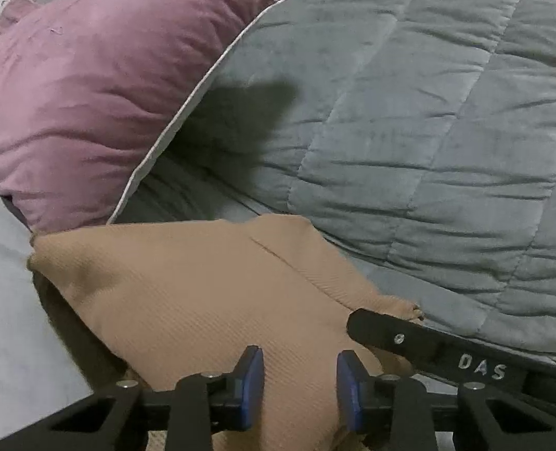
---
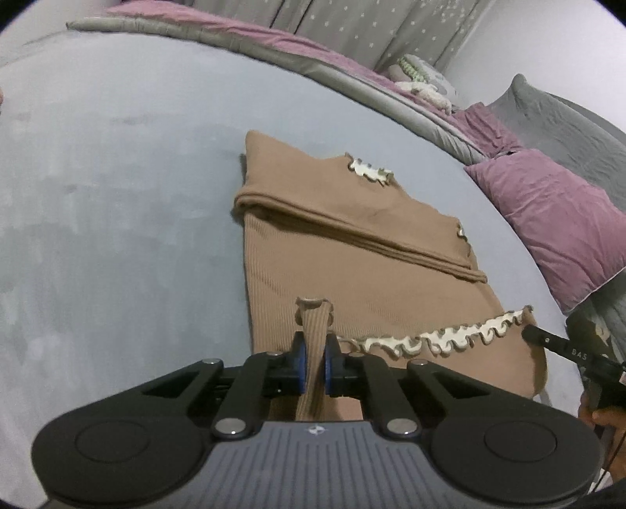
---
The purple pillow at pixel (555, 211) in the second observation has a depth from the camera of 24 in.
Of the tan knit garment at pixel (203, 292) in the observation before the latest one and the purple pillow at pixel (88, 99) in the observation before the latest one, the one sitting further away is the purple pillow.
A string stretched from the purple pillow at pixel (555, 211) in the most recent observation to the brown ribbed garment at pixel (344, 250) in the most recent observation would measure 30 in.
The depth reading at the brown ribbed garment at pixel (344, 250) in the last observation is 11 in.
